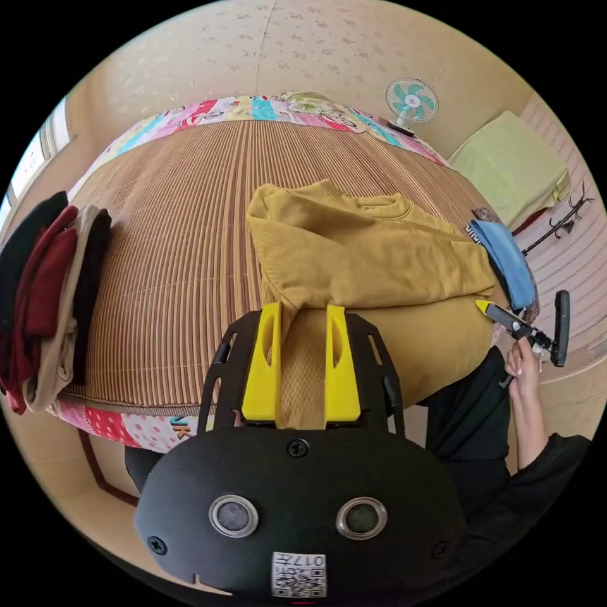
Question: Compared to the point at (202, 247), how much farther from the lens is the point at (425, 167), in metres?
Answer: Roughly 0.292 m.

Question: Along the viewing direction, how far away is the striped bed mat at pixel (177, 253), in metres? (Use "NOT_FOUND" if it's out of view.)
Answer: About 0.183 m from the camera.

Question: What's the camera depth reading for the point at (251, 308), in metres?
Answer: Around 0.175 m.

